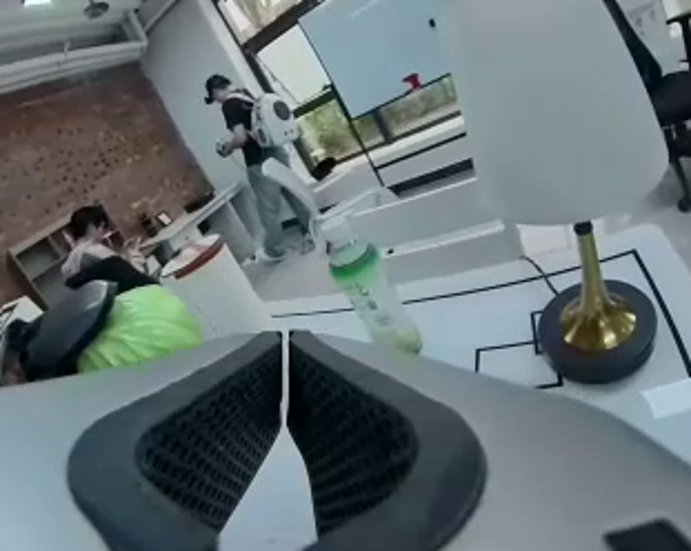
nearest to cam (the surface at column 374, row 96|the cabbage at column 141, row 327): the cabbage at column 141, row 327
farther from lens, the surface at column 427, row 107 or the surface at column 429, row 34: the surface at column 427, row 107
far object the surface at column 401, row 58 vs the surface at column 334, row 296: the surface at column 401, row 58
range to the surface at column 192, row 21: 2.45 m
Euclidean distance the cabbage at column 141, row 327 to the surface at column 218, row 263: 0.38 m
